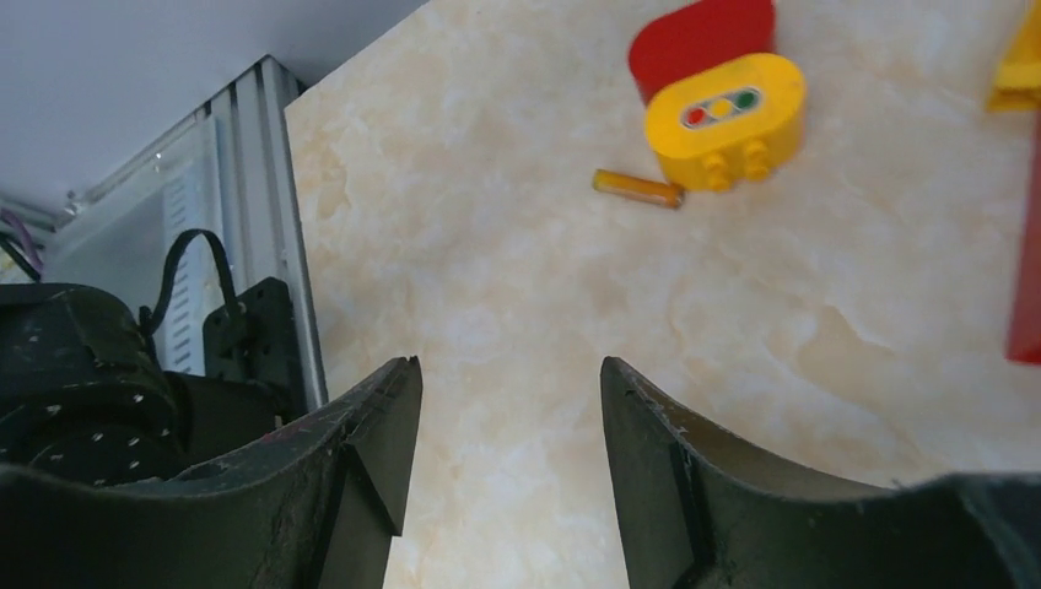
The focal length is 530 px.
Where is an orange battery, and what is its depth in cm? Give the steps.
Location: (645, 190)
Edges: (593, 179), (683, 199)
Size in the image = √((683 - 593)² + (199 - 179)²) = 92 px
Actual size ≈ 4.4 cm
Distance from the camera = focal length · actual size / size in the image = 530 · 4.4 / 92 = 25.3 cm
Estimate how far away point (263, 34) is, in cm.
41.9
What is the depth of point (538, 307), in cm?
26.1
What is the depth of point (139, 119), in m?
0.443
